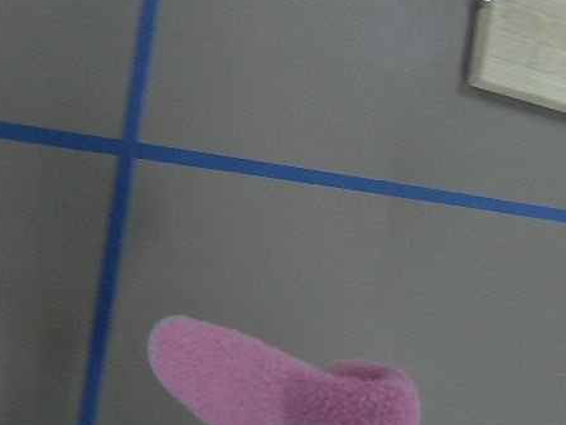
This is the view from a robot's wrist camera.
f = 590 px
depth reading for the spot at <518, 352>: 46 centimeters.
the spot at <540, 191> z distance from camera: 46 centimeters.
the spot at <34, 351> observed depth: 36 centimeters.
